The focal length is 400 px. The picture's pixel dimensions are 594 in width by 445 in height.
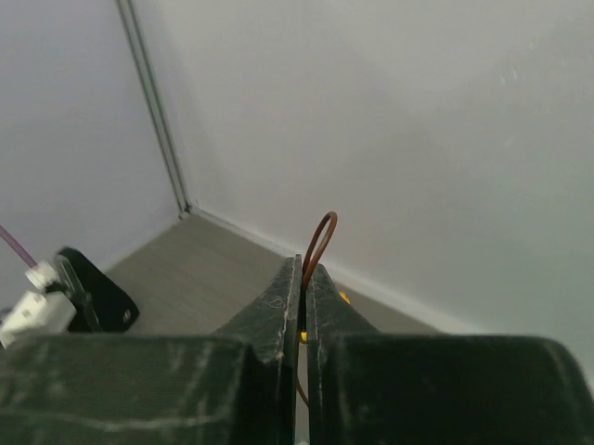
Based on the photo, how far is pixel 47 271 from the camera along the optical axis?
415 mm

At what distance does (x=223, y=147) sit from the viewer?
90.6 cm

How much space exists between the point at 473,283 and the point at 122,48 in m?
0.849

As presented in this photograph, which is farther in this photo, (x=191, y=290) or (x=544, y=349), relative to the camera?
(x=191, y=290)

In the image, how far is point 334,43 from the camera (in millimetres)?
602

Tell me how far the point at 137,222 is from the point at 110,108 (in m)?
0.295

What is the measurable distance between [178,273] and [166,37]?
502mm

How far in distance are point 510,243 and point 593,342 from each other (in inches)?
8.01

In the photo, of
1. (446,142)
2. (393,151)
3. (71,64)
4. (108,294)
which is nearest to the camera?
(446,142)

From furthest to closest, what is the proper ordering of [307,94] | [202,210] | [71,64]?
[202,210] → [71,64] → [307,94]

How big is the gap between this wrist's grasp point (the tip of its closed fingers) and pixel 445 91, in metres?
0.479

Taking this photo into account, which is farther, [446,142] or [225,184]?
[225,184]

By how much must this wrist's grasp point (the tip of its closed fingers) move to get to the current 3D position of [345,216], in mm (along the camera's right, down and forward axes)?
(93, -29, 634)

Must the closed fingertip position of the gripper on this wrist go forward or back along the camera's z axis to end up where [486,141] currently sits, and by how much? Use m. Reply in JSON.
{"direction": "forward", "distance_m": 0.389}

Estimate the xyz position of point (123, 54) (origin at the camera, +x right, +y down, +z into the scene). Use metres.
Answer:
(-0.373, -0.363, 0.874)

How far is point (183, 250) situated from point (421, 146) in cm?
62.1

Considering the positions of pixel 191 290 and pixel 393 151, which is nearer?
pixel 393 151

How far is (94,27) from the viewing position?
0.810 metres

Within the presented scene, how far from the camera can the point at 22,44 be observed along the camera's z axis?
0.727 meters

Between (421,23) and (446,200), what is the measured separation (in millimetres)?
262

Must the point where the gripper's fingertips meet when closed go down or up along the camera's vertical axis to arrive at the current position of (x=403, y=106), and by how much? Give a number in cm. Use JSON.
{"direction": "up", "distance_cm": 19.0}

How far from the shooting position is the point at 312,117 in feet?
2.314

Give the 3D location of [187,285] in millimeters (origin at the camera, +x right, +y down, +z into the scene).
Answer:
(-236, 136, 881)

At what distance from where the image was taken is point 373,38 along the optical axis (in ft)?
1.844

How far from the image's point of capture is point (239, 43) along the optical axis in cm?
71.6

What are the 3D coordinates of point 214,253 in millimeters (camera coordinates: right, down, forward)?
(-193, 74, 958)

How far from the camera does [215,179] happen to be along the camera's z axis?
995mm
